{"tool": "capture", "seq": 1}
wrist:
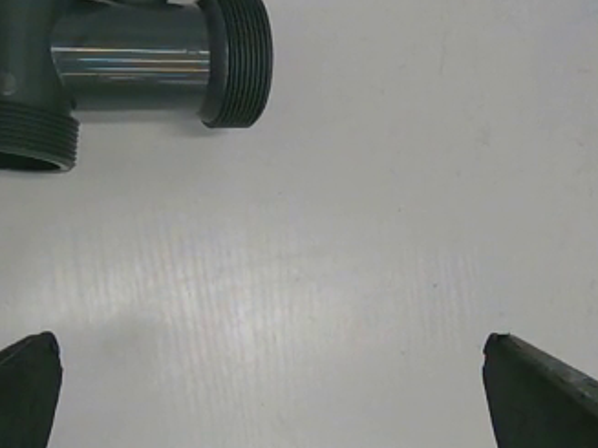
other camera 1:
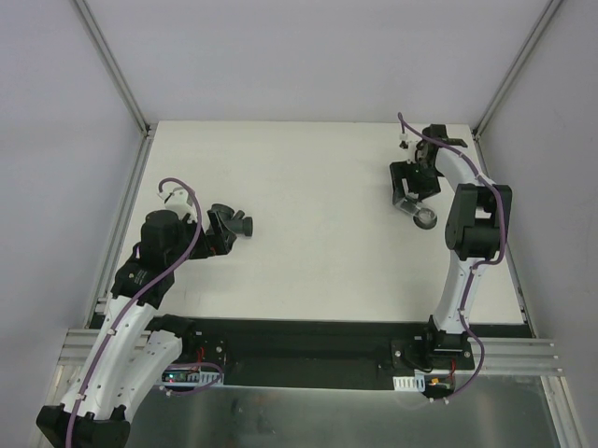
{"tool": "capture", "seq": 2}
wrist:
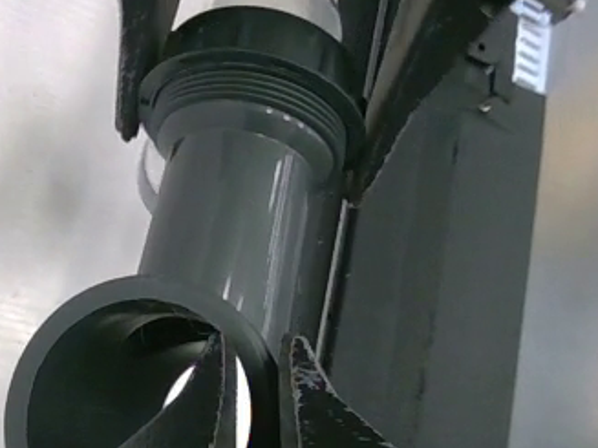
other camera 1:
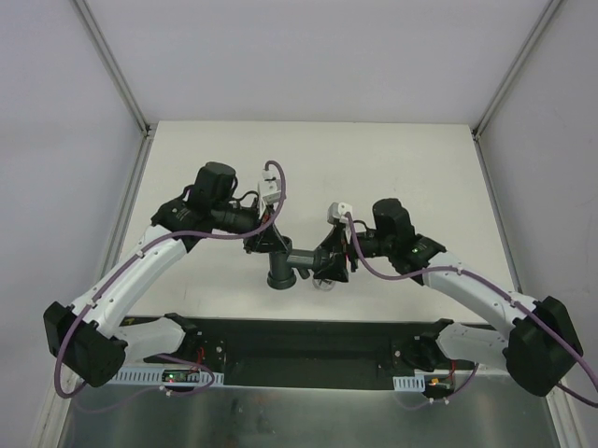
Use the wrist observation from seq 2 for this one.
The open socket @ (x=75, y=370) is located 47 millimetres from the end effector's fingertips.
